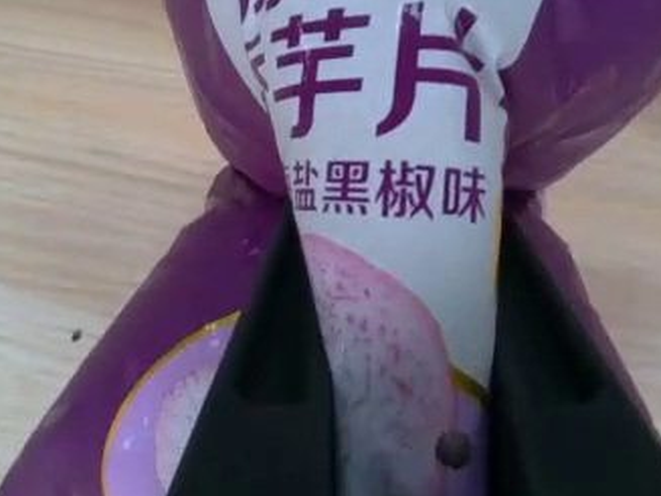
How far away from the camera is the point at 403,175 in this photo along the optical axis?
0.08 metres

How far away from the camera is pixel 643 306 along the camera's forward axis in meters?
0.23

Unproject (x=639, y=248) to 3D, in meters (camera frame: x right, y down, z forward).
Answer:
(0.112, 0.000, 0.239)

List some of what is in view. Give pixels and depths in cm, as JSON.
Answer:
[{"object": "chip bag", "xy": [389, 90], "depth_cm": 7.9}]

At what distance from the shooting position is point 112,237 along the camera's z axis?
24.2cm

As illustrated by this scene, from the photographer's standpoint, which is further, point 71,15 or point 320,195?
point 71,15

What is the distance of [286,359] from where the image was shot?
3.28 inches

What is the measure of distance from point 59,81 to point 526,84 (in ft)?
0.81

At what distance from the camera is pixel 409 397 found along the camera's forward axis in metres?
0.08

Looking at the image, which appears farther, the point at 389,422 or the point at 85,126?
the point at 85,126

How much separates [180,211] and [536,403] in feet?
0.63

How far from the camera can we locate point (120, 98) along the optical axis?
0.911ft

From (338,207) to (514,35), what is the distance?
0.03m

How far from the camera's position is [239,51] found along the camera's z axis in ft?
0.31

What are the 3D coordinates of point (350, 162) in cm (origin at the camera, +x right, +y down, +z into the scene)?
(0.2, -1.0, 8.0)

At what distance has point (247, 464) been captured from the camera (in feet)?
0.23

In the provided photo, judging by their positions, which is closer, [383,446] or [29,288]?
[383,446]
